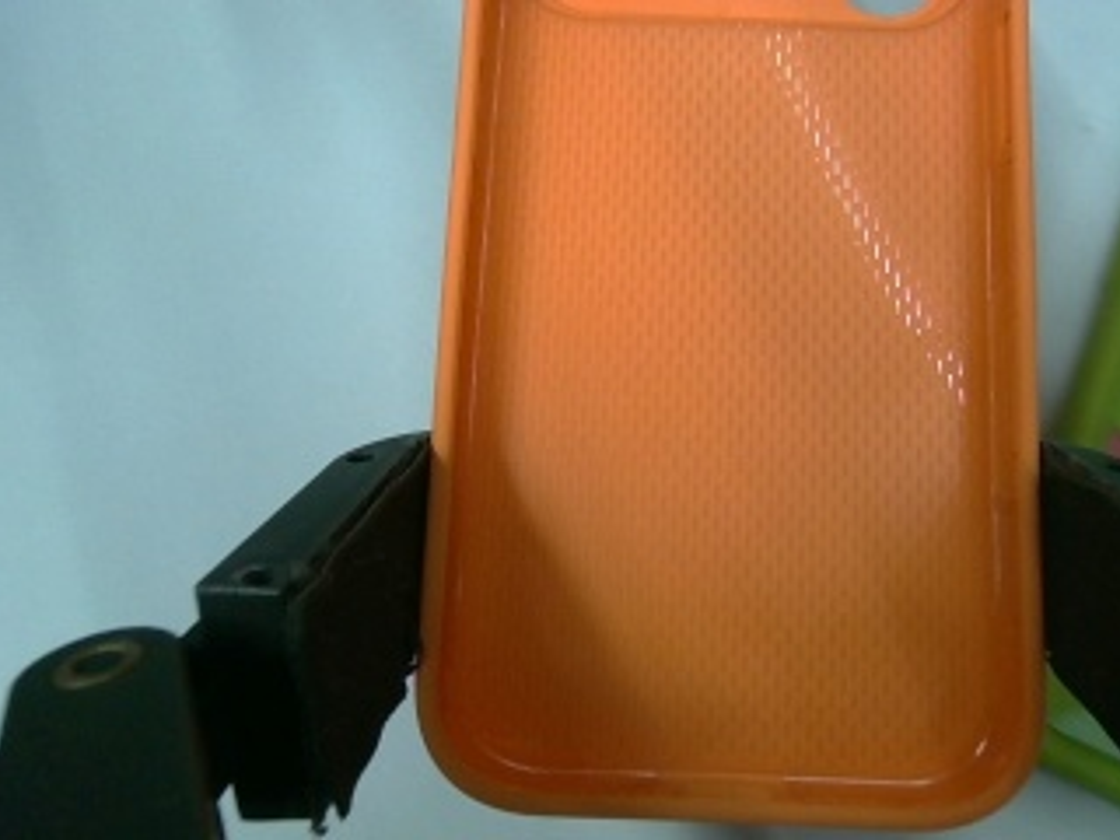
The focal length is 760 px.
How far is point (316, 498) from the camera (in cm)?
7.2
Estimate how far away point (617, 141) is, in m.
0.093
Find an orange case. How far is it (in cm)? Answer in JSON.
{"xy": [729, 589], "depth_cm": 8.6}
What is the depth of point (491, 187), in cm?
9.2
